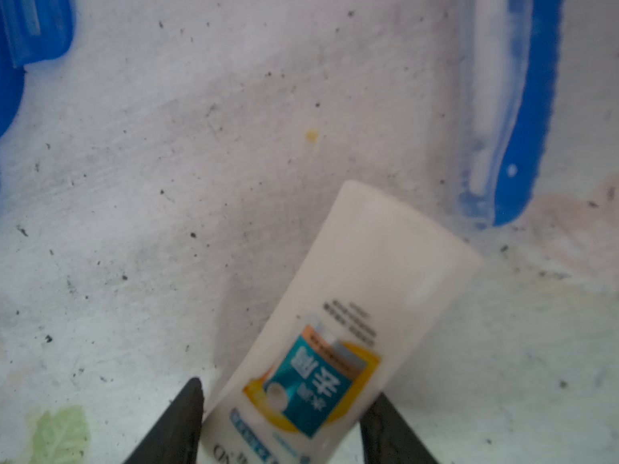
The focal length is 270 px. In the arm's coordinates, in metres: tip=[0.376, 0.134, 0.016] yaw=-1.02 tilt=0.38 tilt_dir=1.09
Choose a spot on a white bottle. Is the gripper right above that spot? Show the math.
White bottle: at (329, 361)
Going straight down, the gripper lands at: (279, 388)
Gap right in the picture ≈ 0.017 m
Gap up in the picture ≈ 0.022 m
Picture right, in the arm's axes = (cos(yaw), sin(yaw)) = (cos(-1.02), sin(-1.02)) = (0.523, -0.852)
Picture up, in the arm's axes = (-sin(yaw), cos(yaw)) = (0.852, 0.523)
Move = gap right × picture right + gap up × picture up = 0.017 × (0.523, -0.852) + 0.022 × (0.852, 0.523) = (0.028, -0.003) m
Goal = tip + move = (0.376, 0.134) + (0.028, -0.003) = (0.404, 0.131) m
Length of the move = √(0.028² + (-0.003)²) = 0.028 m
Lined up (within 0.02 m)? 0.028 ≥ 0.02, so no
